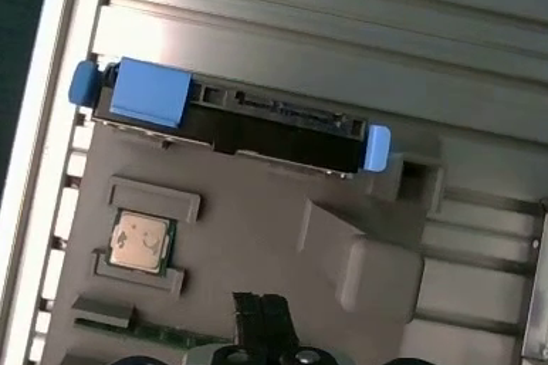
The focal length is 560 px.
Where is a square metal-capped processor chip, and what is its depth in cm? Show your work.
Pixel: (141, 237)
Edge pixels: (111, 235), (169, 248)
Size in pixels = √((169 - 111)² + (248 - 235)²) = 59 px
Physical size ≈ 3.6 cm
Depth = focal length × physical size / size in pixels = 560 × 3.6 / 59 = 34.2 cm
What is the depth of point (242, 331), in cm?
12.6
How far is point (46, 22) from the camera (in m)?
0.36
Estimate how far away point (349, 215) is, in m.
0.36
